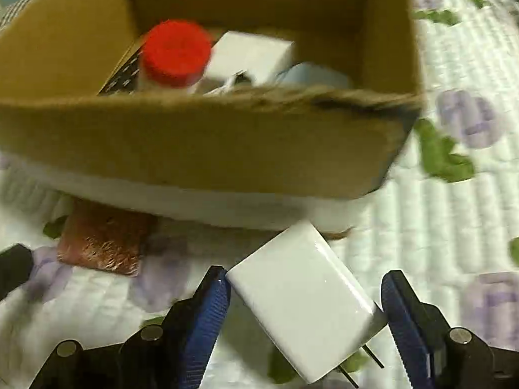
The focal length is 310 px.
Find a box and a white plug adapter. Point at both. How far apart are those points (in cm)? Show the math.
Box: pixel (206, 147), depth ≈ 8.6 cm
White plug adapter: pixel (307, 302), depth ≈ 10.0 cm
Difference in the image plane ≈ 5.8 cm
Depth difference = 10.0 − 8.6 = 1.4 cm
Total distance = √(difference in the image plane² + depth difference²) = √(5.8² + 1.4²) = 6.0 cm
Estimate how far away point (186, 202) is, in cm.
12.4
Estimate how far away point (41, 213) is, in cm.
16.6
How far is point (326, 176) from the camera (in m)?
0.095
